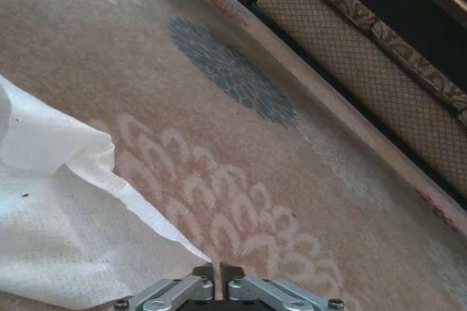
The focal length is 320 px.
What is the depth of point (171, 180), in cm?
32.5
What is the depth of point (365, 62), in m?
1.543
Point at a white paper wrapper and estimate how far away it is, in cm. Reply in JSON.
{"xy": [49, 228], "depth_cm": 19.4}
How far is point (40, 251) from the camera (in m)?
0.185
